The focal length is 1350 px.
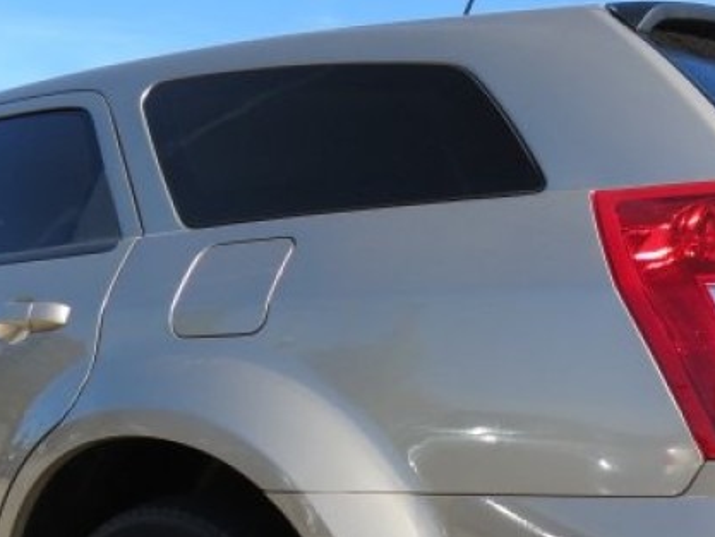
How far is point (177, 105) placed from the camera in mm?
2767

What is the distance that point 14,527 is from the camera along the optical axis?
2570mm

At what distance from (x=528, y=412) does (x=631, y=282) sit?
23cm

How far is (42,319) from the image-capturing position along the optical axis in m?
2.63

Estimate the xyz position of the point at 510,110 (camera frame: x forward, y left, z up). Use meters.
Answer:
(2.17, -0.24, 0.25)

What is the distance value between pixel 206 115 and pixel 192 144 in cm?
6

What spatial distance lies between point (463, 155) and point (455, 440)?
0.50 meters

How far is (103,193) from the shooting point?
2780 mm

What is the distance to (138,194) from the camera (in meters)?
2.68

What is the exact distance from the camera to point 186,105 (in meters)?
2.75

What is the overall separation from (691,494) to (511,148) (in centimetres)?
65

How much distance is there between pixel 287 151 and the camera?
97.1 inches

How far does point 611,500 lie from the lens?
1800 mm

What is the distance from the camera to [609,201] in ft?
6.47

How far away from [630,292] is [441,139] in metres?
0.50

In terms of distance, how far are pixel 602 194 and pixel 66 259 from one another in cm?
119

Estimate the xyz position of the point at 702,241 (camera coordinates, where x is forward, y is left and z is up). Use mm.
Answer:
(1893, -484, 38)

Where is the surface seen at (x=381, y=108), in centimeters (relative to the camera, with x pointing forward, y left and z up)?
(236, -4, 27)
